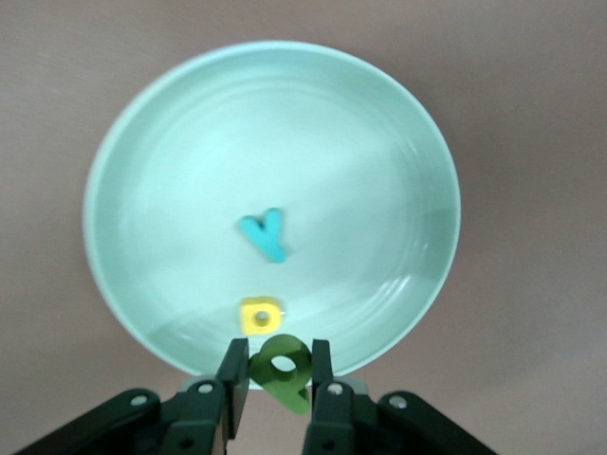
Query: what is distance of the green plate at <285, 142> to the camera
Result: Approximately 7.9 inches
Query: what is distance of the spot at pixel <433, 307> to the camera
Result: Approximately 10.3 inches
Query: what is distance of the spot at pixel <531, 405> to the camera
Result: Approximately 12.3 inches
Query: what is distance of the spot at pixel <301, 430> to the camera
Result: Approximately 11.4 inches
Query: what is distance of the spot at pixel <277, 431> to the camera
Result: Approximately 11.3 inches
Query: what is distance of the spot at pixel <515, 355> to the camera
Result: Approximately 11.4 inches
